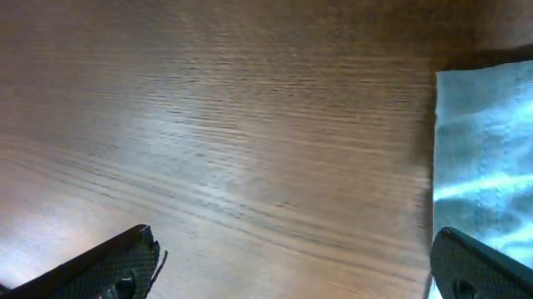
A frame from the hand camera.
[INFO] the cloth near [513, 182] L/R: right
